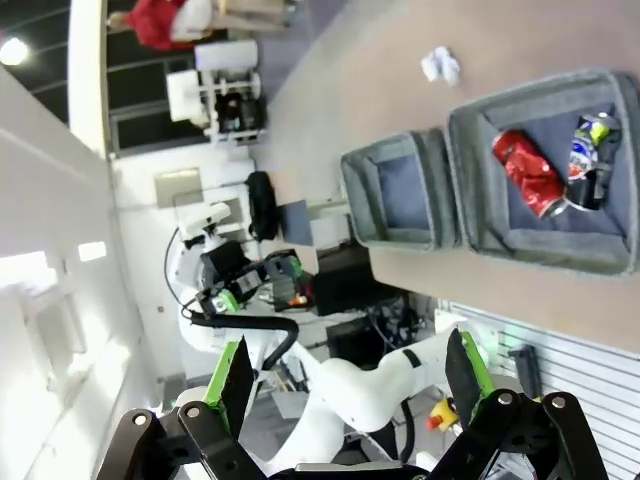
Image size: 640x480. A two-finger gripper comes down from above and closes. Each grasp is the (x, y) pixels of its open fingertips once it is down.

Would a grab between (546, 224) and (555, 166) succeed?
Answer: Yes

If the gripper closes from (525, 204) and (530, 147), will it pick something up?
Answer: No

